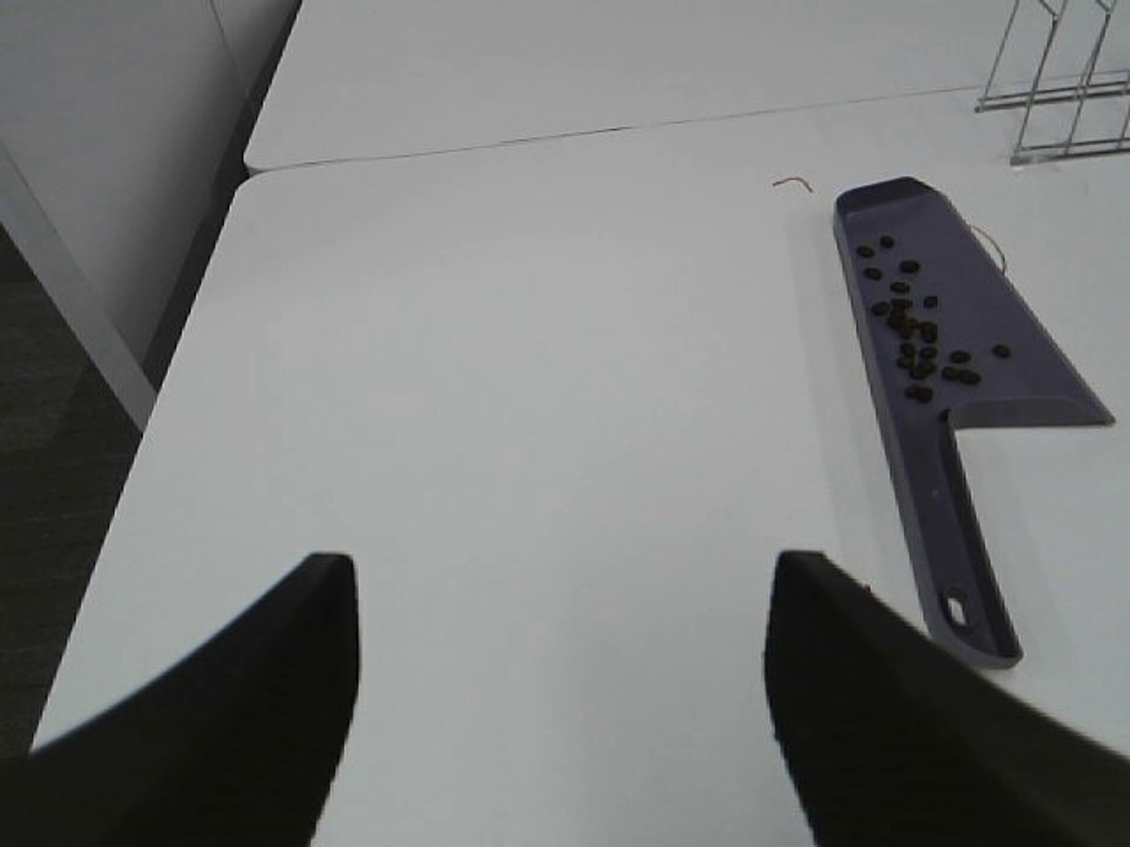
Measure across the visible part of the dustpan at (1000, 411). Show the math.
Real span ~ 11.3 cm
Endpoints: (883, 439), (1091, 391)
Span in the image = sqrt((1091 - 883)**2 + (439 - 391)**2) = 213 px
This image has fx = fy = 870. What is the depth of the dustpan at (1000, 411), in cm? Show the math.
Depth = focal length * real span / span in the image = 870 * 11.3 / 213 = 46.2 cm
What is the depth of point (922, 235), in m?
0.54
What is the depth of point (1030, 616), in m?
0.37
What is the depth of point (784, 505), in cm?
42.3
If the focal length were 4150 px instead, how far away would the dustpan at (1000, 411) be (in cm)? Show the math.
Depth = focal length * real span / span in the image = 4150 * 11.3 / 213 = 220.2 cm
